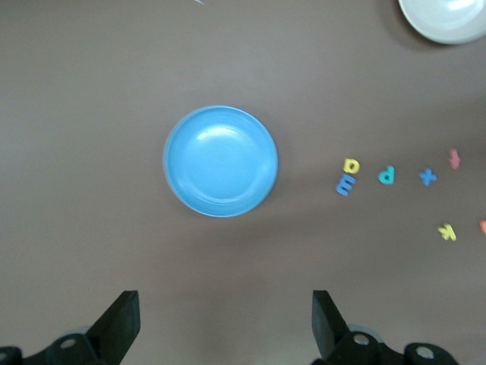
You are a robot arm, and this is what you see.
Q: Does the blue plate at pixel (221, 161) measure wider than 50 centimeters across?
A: no
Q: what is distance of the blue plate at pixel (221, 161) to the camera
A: I'd estimate 53.6 centimeters.
